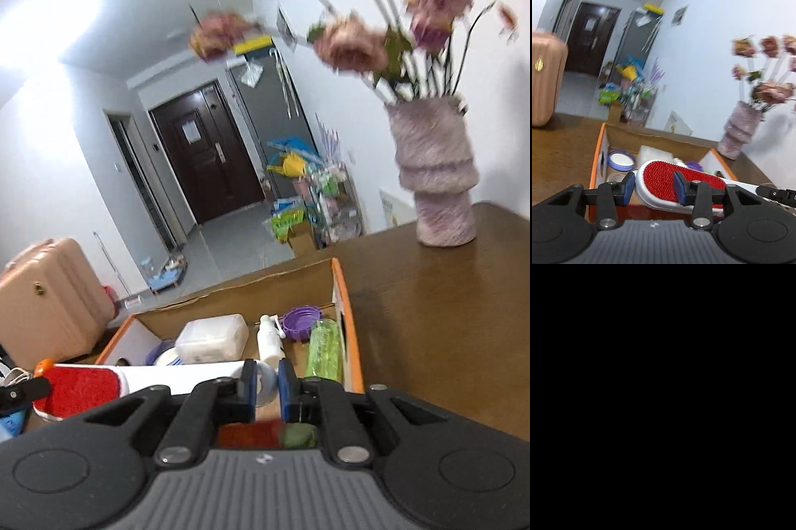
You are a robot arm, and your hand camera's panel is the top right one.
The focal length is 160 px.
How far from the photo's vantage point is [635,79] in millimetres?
2233

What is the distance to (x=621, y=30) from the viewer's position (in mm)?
3722

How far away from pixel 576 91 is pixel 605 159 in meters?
3.02

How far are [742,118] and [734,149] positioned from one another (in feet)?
0.45

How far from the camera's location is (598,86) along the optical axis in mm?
3427

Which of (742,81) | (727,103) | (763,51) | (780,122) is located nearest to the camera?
(763,51)

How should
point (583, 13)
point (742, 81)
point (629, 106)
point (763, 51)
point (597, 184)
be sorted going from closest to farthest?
1. point (597, 184)
2. point (763, 51)
3. point (742, 81)
4. point (629, 106)
5. point (583, 13)

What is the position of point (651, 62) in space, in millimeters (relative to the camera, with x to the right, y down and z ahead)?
(-191, -1153, 2493)

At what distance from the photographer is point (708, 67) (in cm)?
123.8

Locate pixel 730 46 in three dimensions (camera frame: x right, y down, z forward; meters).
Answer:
(0.511, -0.647, 1.014)

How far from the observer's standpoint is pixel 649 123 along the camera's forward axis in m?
2.12

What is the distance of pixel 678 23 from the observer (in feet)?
6.09

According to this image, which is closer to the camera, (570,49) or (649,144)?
(649,144)

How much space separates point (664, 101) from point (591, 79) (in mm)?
2971

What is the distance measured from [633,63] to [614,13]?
2533mm

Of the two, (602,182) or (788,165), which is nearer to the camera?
(602,182)

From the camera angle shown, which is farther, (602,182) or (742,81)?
(742,81)

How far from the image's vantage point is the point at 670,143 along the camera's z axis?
444 millimetres

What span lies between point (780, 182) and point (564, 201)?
81.5 centimetres

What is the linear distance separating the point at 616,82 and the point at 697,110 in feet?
6.88

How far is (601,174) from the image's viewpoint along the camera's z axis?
0.27m

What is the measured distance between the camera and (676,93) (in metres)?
1.64

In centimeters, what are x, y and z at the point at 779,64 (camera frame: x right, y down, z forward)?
(63.2, -36.7, 64.5)
